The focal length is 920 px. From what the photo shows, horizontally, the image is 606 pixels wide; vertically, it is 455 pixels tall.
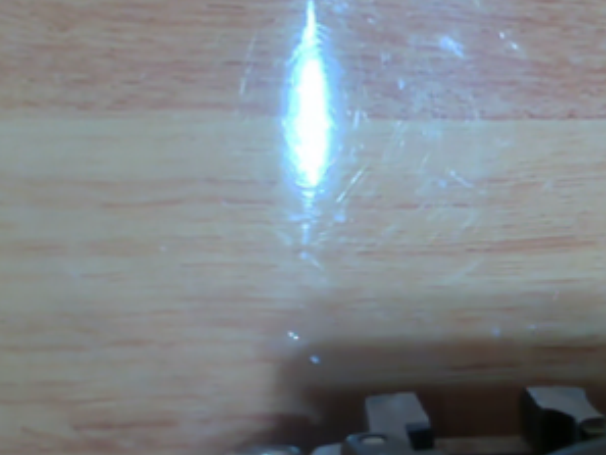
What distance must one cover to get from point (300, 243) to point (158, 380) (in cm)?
5.3

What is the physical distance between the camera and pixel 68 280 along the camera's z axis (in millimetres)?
249

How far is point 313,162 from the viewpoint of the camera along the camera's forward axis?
9.76 inches

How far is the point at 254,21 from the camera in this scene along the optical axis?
0.814 feet

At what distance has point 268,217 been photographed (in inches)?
9.77

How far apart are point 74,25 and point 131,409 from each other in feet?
0.342

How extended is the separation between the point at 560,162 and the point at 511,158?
0.043ft

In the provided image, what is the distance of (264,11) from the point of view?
248 mm

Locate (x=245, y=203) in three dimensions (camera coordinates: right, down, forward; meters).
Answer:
(-0.015, -0.007, 0.248)

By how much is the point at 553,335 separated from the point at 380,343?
46 millimetres

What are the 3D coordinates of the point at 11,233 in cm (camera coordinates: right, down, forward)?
(-7.8, 0.2, 25.0)

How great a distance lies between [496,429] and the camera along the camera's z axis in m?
0.246

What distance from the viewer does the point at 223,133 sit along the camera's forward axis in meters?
0.248

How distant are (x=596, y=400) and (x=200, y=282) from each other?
0.110 m

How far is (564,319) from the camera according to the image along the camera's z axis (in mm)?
246

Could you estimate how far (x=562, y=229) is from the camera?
0.246 m

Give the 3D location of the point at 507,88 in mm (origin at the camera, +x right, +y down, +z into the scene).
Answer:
(55, -37, 246)
